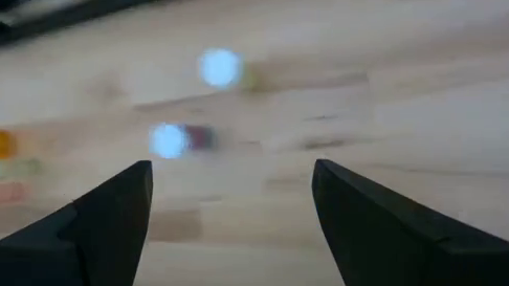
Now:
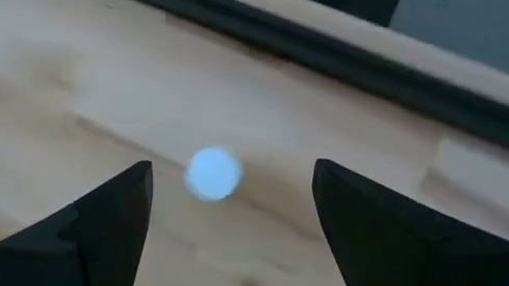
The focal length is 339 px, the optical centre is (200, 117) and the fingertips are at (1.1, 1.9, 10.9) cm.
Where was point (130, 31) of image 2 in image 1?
[140, 30]
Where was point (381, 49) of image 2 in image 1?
out of view
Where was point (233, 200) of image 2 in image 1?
[261, 93]
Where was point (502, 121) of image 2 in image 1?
out of view
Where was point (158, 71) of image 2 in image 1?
[170, 43]
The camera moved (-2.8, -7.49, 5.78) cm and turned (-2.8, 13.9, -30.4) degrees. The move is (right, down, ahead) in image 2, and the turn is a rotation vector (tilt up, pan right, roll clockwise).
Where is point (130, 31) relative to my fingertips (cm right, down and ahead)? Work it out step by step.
Same point in image 1: (140, 30)
Lens distortion: small
With the camera's turn undone = (140, 30) rotated by (2.8, -13.9, 30.4) degrees = (115, -35)
Disparity in y = -35 - 31 = -66 px
Pixels from centre = -35 - 117 = -152 px
Depth = (focal length * move down - pixels from centre * move ahead) / disparity = (339 * (-7.49) - (-152) * 5.78) / (-66) = (-2539.11 - (-878.56)) / (-66) = -1660.55 / (-66) = 25.2 cm
Right of the camera = (x - centre x) * depth / focal length = (130 - 200) * 25.2 / 339 = -5.2 cm
Down from the camera = (y - centre y) * depth / focal length = (31 - 117) * 25.2 / 339 = -6.4 cm
From the fingertips = (right, down, depth) - fingertips = (-5.2, -6.4, 25.2) - (1.1, 1.9, 10.9) = (-6.3, -8.3, 14.3) cm
Between the fingers? no
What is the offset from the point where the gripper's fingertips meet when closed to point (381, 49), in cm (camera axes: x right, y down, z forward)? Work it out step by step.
Same point in image 1: out of view, so can't triangulate
Depth: about 21.3 cm
Right of the camera = (x - centre x) * depth / focal length = (381 - 200) * 21.3 / 339 = 11.4 cm
Down from the camera = (y - centre y) * depth / focal length = (49 - 117) * 21.3 / 339 = -4.3 cm
From the fingertips = (right, down, depth) - fingertips = (11.4, -4.3, 21.3) - (1.1, 1.9, 10.9) = (10.3, -6.2, 10.4) cm
Between the fingers? no
